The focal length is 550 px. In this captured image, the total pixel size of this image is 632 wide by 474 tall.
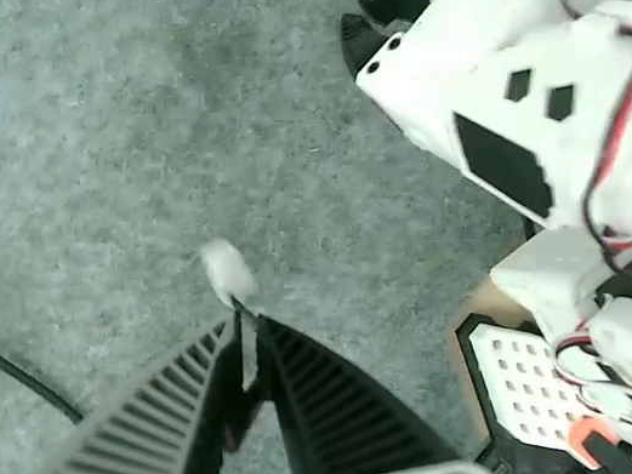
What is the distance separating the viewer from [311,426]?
92 mm

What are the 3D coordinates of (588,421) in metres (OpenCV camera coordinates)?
(0.125, 0.084, 0.255)

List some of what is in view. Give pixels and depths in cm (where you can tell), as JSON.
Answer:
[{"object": "black cord", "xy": [24, 381]}, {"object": "small white plug", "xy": [226, 270]}, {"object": "grey mat", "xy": [97, 89], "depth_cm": 26.6}]

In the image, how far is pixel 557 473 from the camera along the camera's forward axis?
28.1 centimetres

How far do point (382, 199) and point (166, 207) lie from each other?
0.108 meters

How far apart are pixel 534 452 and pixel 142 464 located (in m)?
0.252

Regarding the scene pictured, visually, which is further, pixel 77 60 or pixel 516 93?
pixel 77 60

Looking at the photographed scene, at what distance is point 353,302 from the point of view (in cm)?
27.6

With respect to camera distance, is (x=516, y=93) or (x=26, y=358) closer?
(x=516, y=93)

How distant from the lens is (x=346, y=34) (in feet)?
0.752

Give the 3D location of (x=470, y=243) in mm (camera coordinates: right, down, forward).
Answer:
(79, 3, 282)

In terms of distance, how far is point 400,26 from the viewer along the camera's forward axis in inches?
9.34

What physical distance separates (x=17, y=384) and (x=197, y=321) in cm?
9.0

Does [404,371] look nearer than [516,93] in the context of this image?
No

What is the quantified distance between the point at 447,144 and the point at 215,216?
0.139 metres

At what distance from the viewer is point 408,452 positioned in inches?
3.39

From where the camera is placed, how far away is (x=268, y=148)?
0.898 ft

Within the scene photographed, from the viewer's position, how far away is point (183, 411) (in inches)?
3.59
